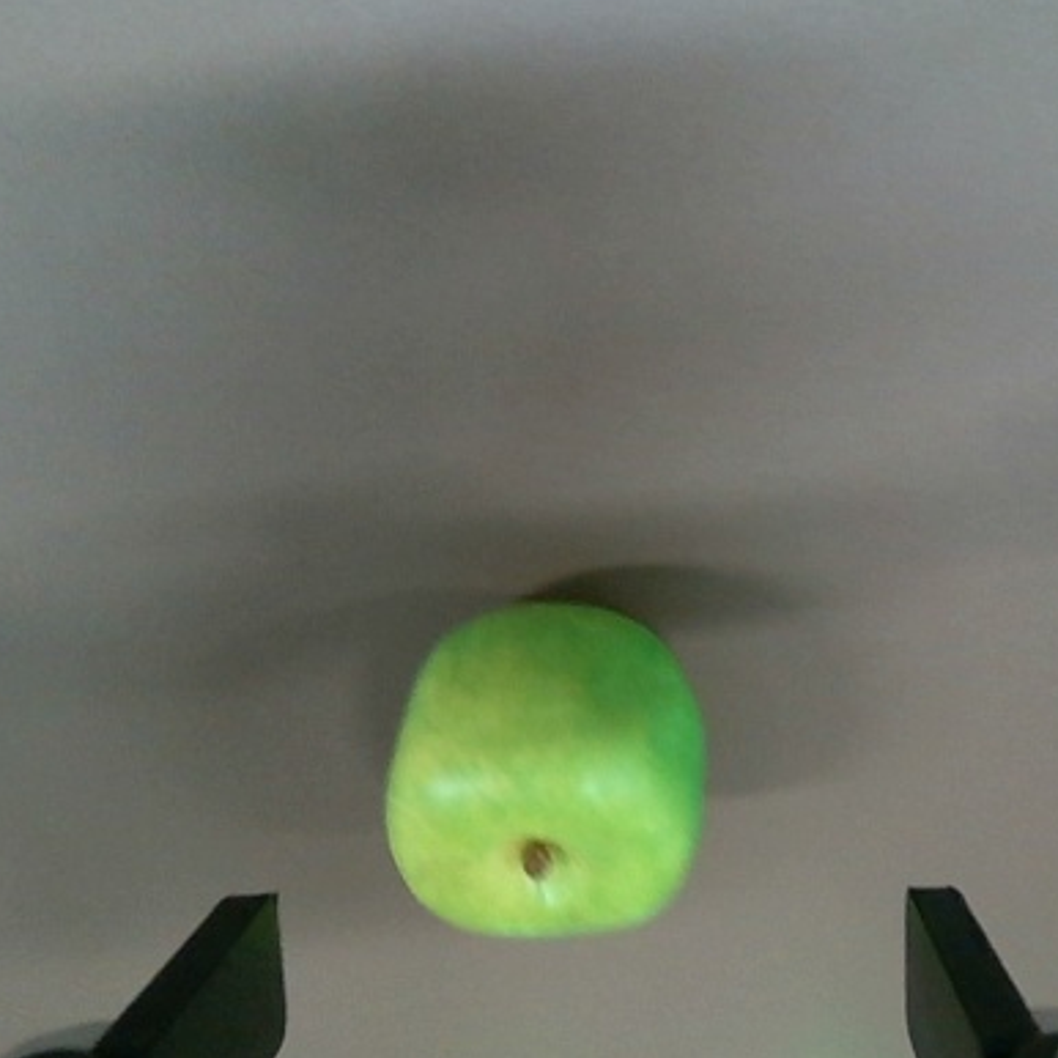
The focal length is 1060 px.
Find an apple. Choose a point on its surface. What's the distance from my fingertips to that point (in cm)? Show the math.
Where the fingertips would meet: pixel (594, 911), depth ≈ 16.4 cm
Apple: pixel (544, 768), depth ≈ 23.3 cm
Ahead = object depth - fingertip depth = 23.3 - 16.4 = 6.9 cm
Right of the fingertips ≈ -1.6 cm
Down from the fingertips ≈ -0.6 cm
Straight-line distance = √(ahead² + right² + down²) = √(6.9² + (-1.6)² + (-0.6)²) = 7.1 cm
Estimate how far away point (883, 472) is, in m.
0.262
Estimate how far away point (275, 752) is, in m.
0.312
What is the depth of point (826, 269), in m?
0.237
